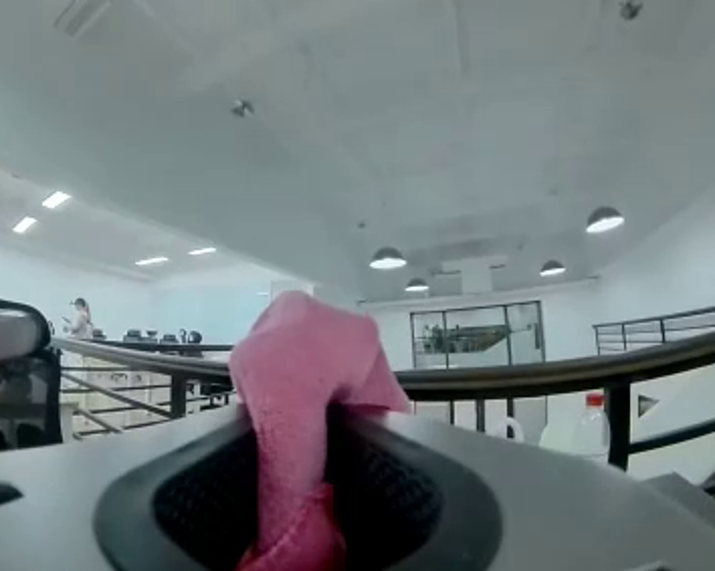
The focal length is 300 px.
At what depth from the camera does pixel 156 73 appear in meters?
2.115

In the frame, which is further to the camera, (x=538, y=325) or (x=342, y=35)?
(x=538, y=325)

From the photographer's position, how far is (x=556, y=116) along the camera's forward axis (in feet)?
10.277

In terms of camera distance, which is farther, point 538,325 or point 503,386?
point 538,325

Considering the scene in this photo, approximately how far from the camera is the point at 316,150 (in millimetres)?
3724

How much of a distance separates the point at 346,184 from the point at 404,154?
1044 millimetres

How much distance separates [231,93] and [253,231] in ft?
5.759

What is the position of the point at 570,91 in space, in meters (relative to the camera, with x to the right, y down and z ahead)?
(2.457, -2.048, 2.757)

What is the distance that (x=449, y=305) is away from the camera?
282.20 inches

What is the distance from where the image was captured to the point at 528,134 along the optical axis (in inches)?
136.84

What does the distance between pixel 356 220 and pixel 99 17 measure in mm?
4801

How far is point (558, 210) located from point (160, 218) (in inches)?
247.81

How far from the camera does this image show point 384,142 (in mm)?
3661

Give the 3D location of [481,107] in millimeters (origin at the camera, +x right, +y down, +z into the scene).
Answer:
(1470, -1961, 3100)

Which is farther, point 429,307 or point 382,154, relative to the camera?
point 429,307

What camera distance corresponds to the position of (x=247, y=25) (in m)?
1.893

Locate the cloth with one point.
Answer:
[297, 406]

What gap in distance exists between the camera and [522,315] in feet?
22.354
